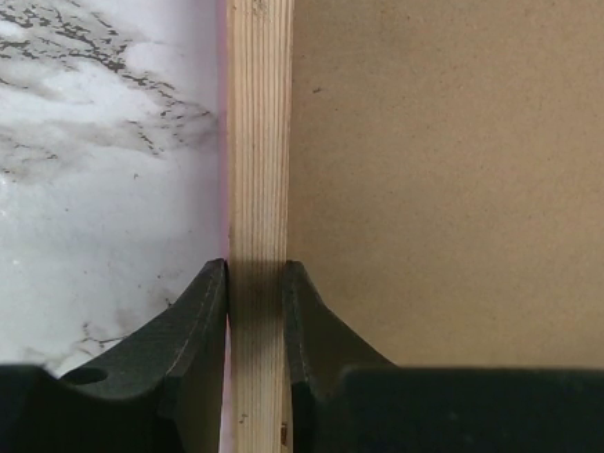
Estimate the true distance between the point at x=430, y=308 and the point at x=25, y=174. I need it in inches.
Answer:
5 in.
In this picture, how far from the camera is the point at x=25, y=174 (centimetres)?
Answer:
14 cm.
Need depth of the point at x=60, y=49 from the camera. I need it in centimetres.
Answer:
13 cm.
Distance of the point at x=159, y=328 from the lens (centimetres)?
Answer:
10 cm.
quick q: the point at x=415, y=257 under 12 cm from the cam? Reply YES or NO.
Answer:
NO.
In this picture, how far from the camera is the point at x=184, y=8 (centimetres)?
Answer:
13 cm.
